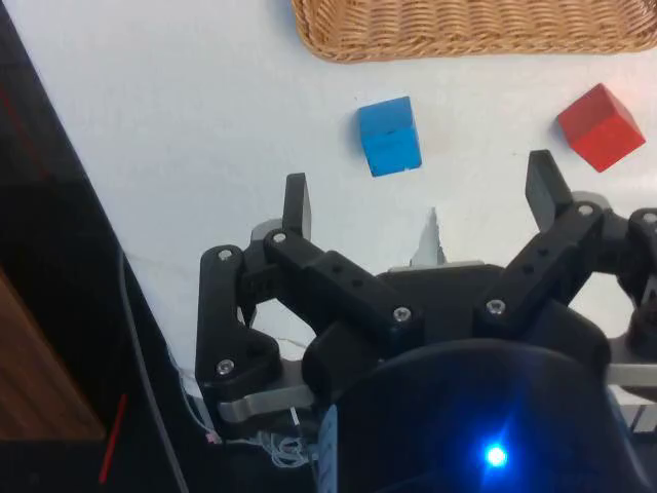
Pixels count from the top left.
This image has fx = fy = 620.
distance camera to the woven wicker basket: 51 cm
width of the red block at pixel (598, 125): 6 cm
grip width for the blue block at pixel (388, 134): 5 cm
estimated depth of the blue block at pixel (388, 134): 56 cm
